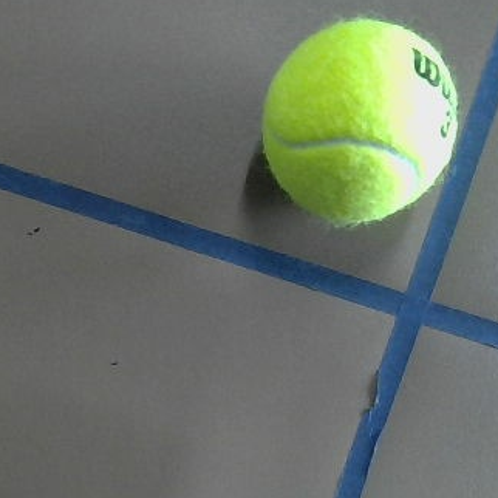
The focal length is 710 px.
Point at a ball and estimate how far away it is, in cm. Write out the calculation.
Pixel: (361, 107)
Edges: (270, 164), (450, 75)
Apparent size = √((450 − 270)² + (164 − 75)²) = 201 px
Actual size ≈ 6.5 cm
Distance = focal length × actual size / apparent size = 710 × 6.5 / 201 = 23.0 cm
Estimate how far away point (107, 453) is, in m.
0.304
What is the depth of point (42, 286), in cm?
30.4
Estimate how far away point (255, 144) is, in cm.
29.5
